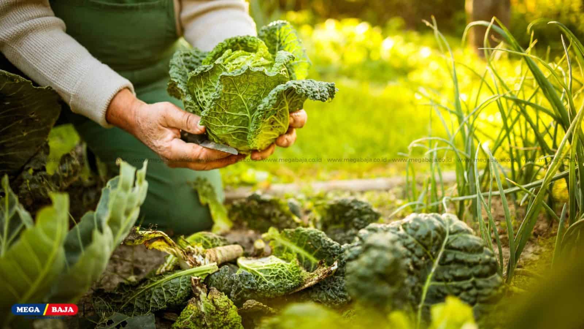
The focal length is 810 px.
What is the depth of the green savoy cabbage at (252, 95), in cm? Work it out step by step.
Opposite edges: (184, 110), (294, 29)
Physical span ~ 20.4 cm
Apparent span = sqrt((294 - 184)**2 + (110 - 29)**2) = 137 px
Depth = focal length * physical span / apparent span = 810 * 20.4 / 137 = 120.6 cm
